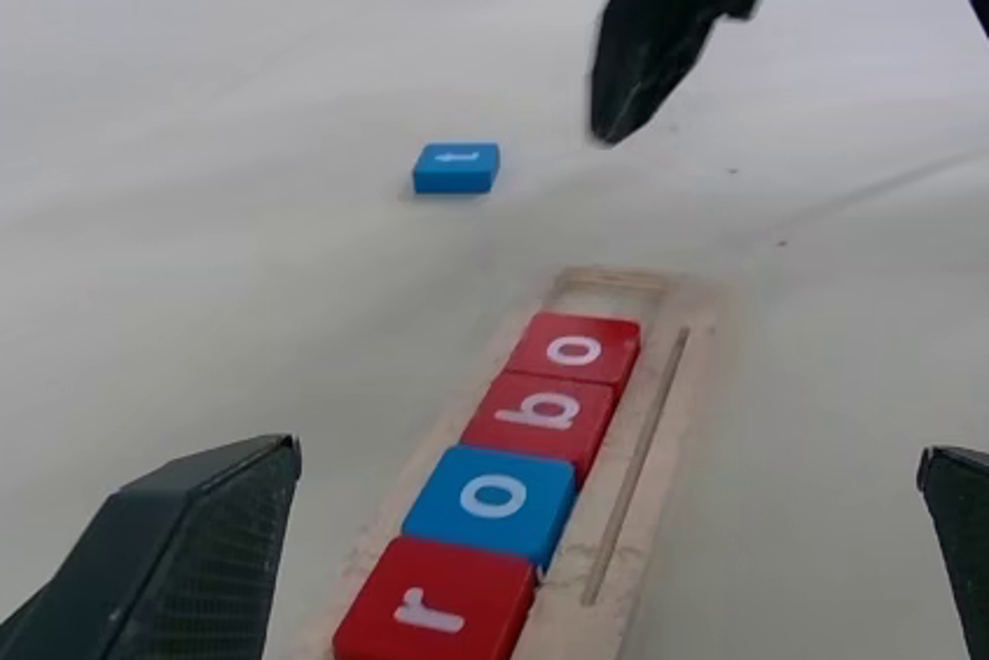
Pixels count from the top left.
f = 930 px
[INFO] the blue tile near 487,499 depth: 18 centimetres.
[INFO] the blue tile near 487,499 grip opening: 3 centimetres.
